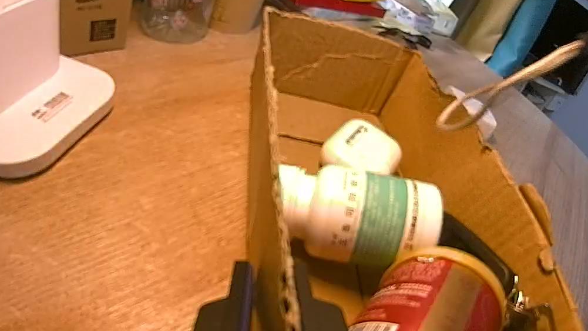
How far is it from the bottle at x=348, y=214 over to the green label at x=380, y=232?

0.6 in

